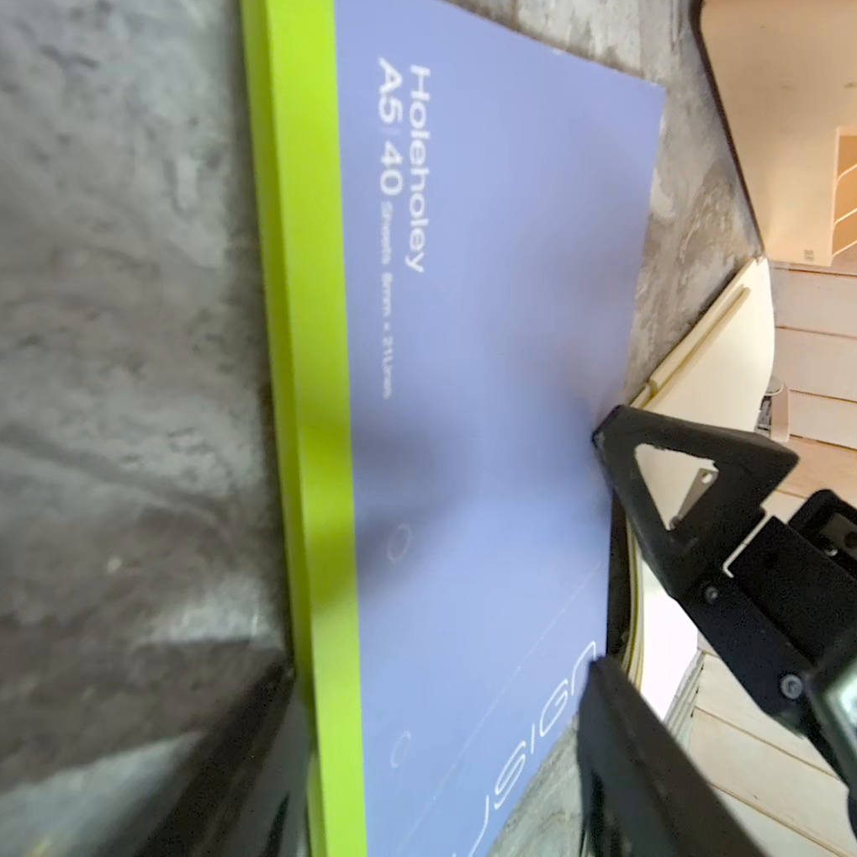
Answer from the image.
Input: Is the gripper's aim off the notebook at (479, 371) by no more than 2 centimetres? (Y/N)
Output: N.
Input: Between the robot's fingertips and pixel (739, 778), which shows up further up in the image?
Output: The robot's fingertips.
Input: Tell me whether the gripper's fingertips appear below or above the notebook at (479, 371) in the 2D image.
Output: Below.
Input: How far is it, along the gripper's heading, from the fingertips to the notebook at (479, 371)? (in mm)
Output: About 46 millimetres.
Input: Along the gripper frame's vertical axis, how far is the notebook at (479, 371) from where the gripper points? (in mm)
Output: Up 31 millimetres.
